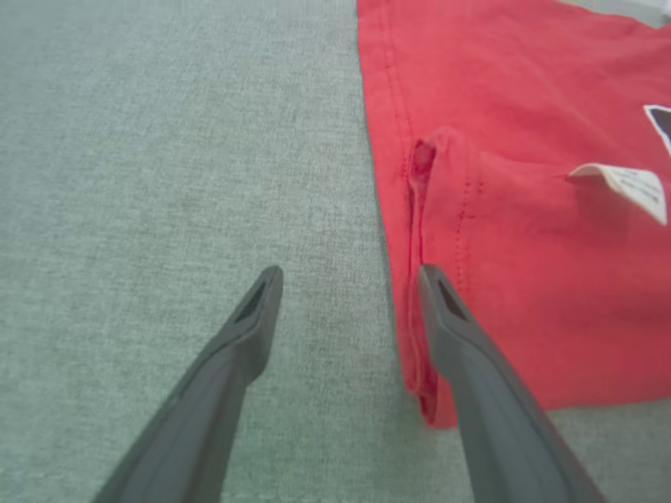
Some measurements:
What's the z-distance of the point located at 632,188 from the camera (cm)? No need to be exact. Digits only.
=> 11
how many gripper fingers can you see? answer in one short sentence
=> there are two gripper fingers in view.
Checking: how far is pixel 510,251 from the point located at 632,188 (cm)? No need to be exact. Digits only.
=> 5
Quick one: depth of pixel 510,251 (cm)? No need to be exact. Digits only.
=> 12
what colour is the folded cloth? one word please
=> red
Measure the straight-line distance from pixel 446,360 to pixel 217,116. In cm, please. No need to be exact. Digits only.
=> 13
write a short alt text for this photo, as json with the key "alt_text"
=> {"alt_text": "two dark gripper fingers over a partly folded piece of fabric on a plain surface"}
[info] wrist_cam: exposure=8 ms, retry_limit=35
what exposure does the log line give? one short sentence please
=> the exposure is 8 ms.
